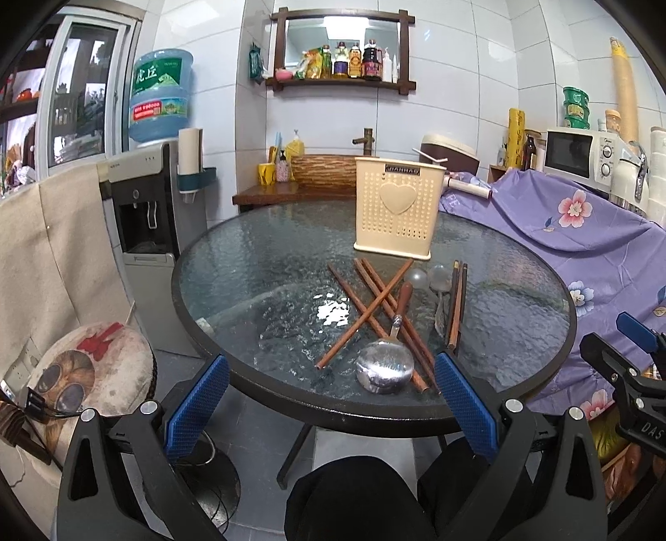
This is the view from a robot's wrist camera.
Which one is less deep in the scene, the ladle seen at column 384, row 368 or the spot at pixel column 181, row 204?
=> ladle seen at column 384, row 368
What's the range from the camera to the spot at pixel column 187, row 310 (metres)? Digits only.
=> 0.270
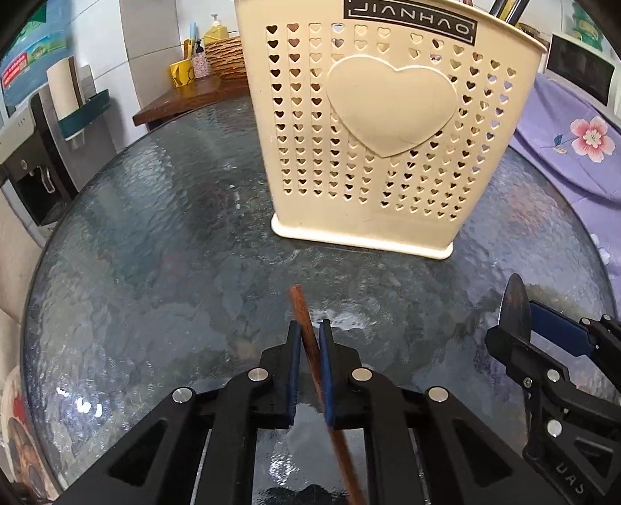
Which one is less deep in the scene, the brown chopstick seen at column 308, row 335 or the cream utensil holder seen at column 392, row 125?
=> cream utensil holder
What's the range from the camera to the spot at pixel column 155, row 399 (metres)? Digits only.
=> 0.102
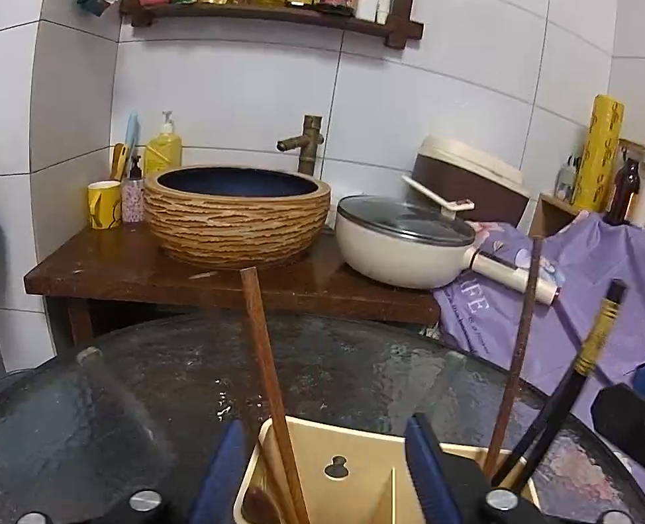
Which one is less deep in the scene, the spot at pixel column 169, row 207 or the spot at pixel column 177, row 515?
=> spot at pixel column 177, row 515
What's the range from the camera to the spot at pixel column 330, row 265 (metres)? Digits only.
=> 0.828
